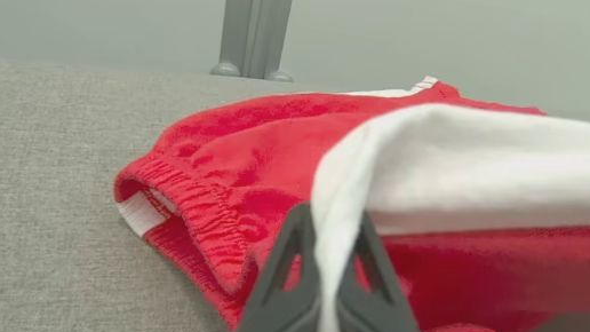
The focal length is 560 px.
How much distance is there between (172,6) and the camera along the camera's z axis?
672mm

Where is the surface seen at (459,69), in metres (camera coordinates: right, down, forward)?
(0.231, -0.136, 0.785)

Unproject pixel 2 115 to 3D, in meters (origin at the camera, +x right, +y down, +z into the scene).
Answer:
(-0.155, -0.027, 0.302)

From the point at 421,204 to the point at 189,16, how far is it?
62.7cm

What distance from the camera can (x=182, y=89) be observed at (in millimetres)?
375

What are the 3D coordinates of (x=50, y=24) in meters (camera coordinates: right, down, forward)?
(-0.279, -0.162, 0.654)

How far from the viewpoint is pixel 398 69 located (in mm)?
768

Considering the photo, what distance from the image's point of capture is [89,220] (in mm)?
242

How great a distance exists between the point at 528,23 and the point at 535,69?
0.253 ft

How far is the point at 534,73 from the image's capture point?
81.7cm

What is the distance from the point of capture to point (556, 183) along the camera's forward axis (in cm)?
10.8

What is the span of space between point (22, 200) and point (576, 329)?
0.253 meters

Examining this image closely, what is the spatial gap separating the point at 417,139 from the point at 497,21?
0.723 metres

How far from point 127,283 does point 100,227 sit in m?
0.034

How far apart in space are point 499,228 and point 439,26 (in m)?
0.677

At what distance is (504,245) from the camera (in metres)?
0.117

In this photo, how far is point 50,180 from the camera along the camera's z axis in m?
0.260

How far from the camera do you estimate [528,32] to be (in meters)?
0.776
